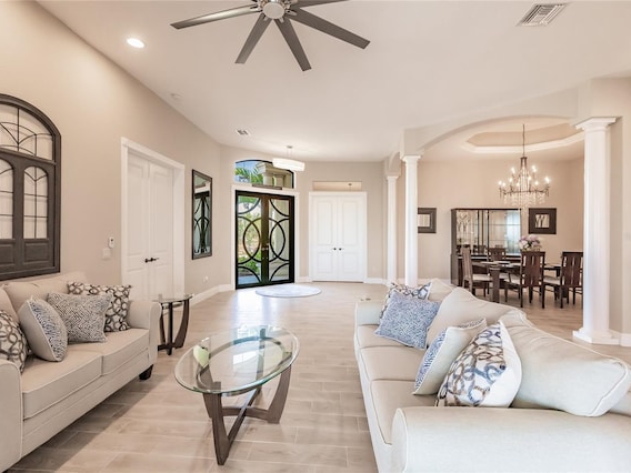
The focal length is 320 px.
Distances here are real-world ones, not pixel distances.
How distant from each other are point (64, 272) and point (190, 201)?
2734mm

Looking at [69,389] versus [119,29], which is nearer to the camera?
[69,389]

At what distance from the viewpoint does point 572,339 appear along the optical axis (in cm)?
406

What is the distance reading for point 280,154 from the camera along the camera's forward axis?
7.84 metres

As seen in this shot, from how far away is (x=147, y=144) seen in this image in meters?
4.18

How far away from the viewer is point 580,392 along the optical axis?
113 centimetres

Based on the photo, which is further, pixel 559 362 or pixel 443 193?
pixel 443 193

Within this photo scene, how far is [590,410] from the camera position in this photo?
3.64 feet

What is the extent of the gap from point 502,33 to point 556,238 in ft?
22.2

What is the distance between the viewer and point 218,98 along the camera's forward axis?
14.5 feet

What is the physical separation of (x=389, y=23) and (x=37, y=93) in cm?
303

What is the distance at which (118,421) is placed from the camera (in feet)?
7.16

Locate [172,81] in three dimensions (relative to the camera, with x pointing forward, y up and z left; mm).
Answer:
(3909, 1905, 1759)

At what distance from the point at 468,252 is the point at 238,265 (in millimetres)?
4897

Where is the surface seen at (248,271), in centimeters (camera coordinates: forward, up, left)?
(761, -83, 161)

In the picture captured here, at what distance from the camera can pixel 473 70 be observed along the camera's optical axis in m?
3.62

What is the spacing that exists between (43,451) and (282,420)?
1429 millimetres

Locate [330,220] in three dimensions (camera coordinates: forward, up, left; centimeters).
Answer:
(855, 43, -39)

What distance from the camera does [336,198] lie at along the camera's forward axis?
8522 millimetres

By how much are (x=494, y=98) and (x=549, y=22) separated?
5.31 feet

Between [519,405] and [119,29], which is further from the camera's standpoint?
[119,29]

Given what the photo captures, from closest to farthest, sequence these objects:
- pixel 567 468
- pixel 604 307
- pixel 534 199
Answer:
pixel 567 468
pixel 604 307
pixel 534 199

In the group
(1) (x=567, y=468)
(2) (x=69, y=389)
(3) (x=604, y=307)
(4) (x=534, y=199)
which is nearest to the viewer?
(1) (x=567, y=468)
